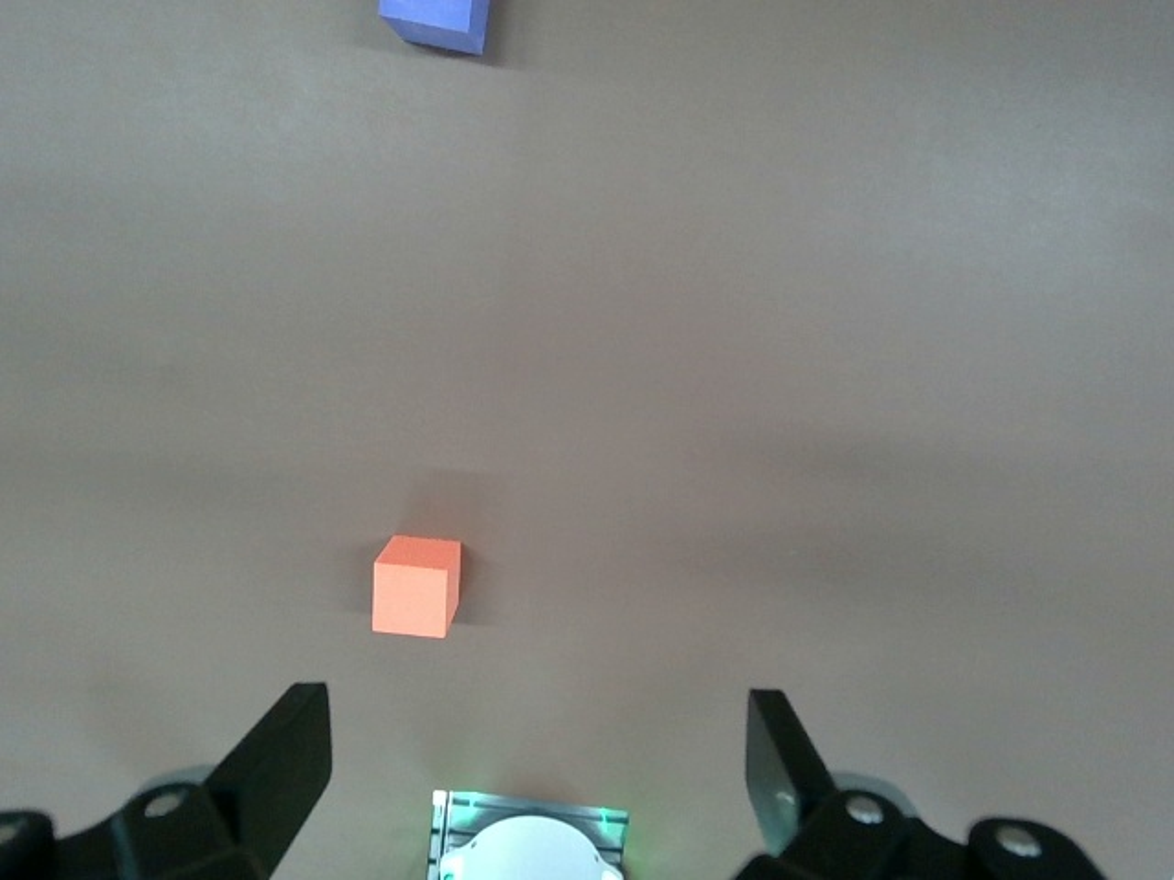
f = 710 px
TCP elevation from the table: 0.438 m.
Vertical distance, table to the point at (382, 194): 0.000 m.
